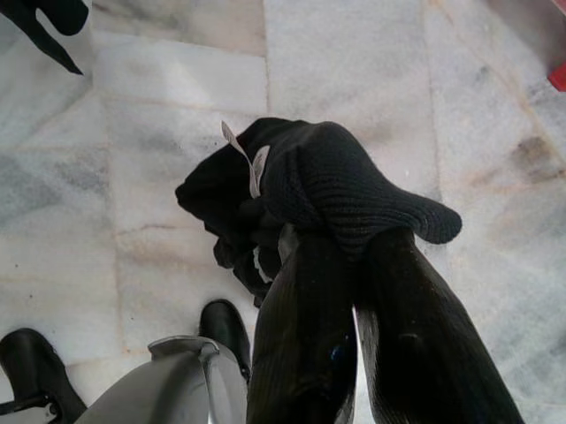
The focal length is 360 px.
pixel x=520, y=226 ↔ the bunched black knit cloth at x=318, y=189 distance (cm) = 80.3
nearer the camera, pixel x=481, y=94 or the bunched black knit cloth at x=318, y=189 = bunched black knit cloth at x=318, y=189
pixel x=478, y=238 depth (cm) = 71.1
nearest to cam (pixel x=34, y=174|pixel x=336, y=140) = pixel x=336, y=140
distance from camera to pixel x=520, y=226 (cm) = 72.6
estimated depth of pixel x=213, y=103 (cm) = 66.6
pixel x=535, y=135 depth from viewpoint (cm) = 75.5
